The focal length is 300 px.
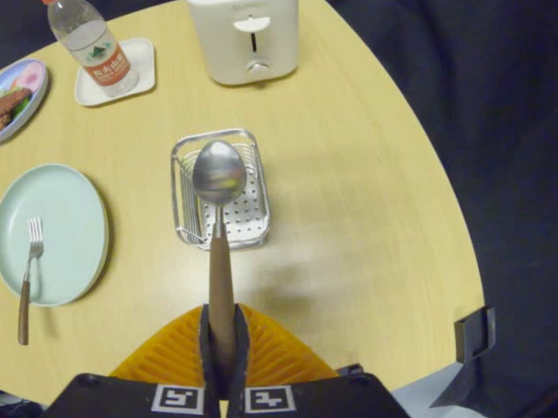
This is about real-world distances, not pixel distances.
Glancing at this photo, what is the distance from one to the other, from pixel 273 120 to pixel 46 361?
1.562 feet

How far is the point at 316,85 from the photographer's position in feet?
1.169

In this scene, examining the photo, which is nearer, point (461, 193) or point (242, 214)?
point (242, 214)

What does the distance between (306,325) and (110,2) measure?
2.632 feet

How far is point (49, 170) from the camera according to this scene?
0.951 feet

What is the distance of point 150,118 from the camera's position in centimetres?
34.1

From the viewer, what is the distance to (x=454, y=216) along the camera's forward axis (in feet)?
1.051

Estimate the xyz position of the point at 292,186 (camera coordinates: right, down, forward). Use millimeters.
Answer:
(15, -27, 324)

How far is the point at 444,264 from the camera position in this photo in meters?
0.306

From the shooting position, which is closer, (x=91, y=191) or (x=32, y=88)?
(x=91, y=191)

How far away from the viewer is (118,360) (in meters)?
0.260

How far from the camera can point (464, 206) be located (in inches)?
27.86

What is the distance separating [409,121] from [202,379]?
1.258 feet

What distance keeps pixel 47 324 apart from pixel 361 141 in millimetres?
477

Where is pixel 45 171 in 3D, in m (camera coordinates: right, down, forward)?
(-0.296, -0.048, 0.290)

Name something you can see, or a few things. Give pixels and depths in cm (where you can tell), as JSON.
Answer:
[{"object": "white toaster", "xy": [240, 11], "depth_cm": 21.5}, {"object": "spoon", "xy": [219, 183]}, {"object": "wire cutlery holder", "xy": [184, 164]}, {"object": "water bottle", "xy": [88, 39]}, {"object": "fork", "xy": [22, 325], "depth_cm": 20.8}, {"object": "round wooden table", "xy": [348, 209], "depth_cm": 32.0}]

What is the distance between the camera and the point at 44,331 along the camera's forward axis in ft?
0.846
